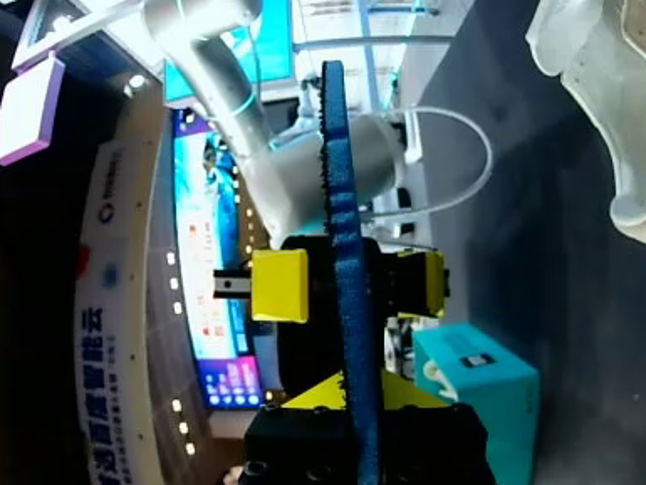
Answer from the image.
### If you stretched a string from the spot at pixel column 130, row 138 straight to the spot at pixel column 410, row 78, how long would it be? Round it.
Roughly 4.5 meters

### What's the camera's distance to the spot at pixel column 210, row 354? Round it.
Roughly 6.8 meters

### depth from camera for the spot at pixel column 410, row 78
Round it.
Roughly 3.8 meters

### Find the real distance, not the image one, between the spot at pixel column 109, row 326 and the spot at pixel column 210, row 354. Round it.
Roughly 2.4 meters

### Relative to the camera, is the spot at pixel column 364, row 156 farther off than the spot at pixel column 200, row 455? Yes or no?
No

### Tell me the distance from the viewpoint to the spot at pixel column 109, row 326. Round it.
Roughly 4.9 meters

